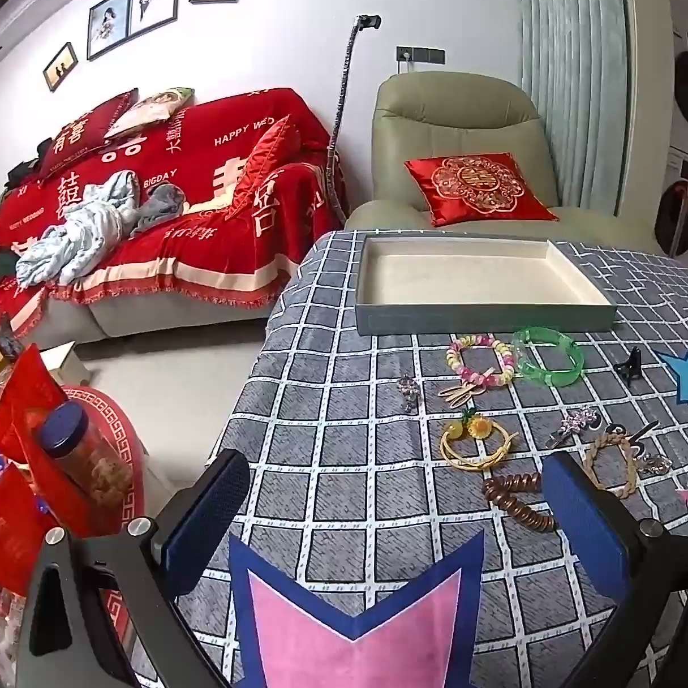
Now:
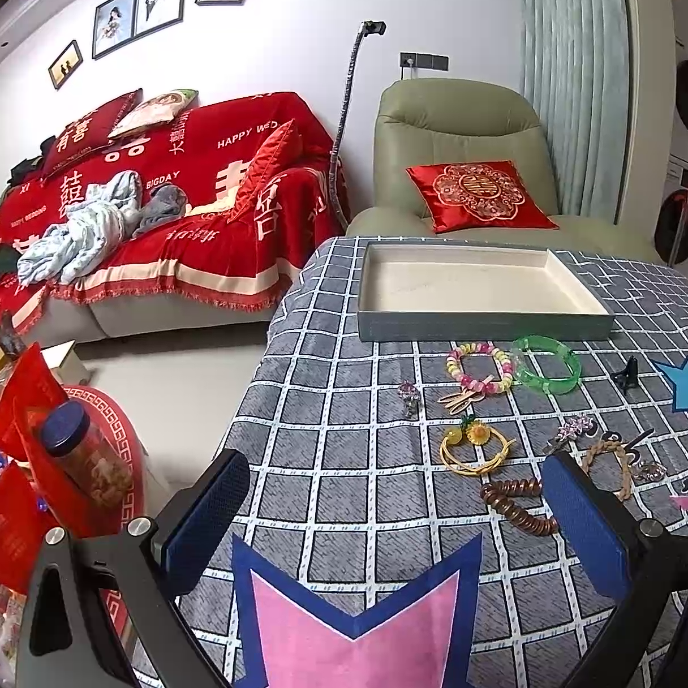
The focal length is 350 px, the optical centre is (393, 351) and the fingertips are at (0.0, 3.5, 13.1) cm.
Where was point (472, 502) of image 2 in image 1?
[474, 498]
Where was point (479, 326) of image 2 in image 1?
[479, 318]
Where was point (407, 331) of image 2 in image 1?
[406, 324]
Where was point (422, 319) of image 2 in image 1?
[421, 311]
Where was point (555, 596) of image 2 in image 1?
[559, 594]
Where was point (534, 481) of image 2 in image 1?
[537, 475]
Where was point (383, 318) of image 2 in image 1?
[382, 311]
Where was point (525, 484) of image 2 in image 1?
[527, 479]
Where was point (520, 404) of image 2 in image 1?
[522, 397]
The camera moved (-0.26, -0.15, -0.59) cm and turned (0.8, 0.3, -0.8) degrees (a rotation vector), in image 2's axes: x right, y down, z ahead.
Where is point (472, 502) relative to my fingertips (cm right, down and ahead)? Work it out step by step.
In image 1: (474, 498)
Lens distortion: too large to triangulate
Depth ≈ 20.9 cm
Right of the camera ≈ 5.1 cm
Down from the camera ≈ 9.8 cm
From the fingertips = (right, down, depth) − fingertips = (5.1, 9.8, 20.9) − (0.0, 3.5, 13.1) = (5.1, 6.3, 7.8) cm
Between the fingers? no
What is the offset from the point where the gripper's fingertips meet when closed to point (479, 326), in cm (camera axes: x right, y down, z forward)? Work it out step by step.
In image 1: (479, 318)
Lens distortion: small
Without the rotation = (479, 318) rotated by (-0.8, -0.3, 0.8) degrees = (477, 324)
Disparity in x = 477 − 479 = -2 px, too small to triangulate
Depth ≈ 34.2 cm
Right of the camera ≈ 8.6 cm
Down from the camera ≈ -2.5 cm
From the fingertips = (right, down, depth) − fingertips = (8.6, -2.5, 34.2) − (0.0, 3.5, 13.1) = (8.6, -6.0, 21.1) cm
Between the fingers? no
